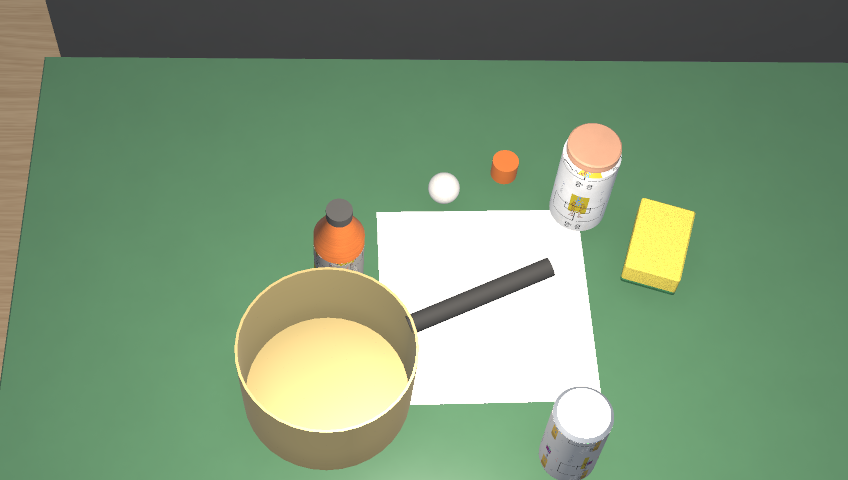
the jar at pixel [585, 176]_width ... 0.2 feet.
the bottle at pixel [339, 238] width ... 0.2 feet.
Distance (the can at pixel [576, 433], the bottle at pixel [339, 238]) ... 1.1 feet.
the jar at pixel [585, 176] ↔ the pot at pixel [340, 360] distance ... 1.2 feet.
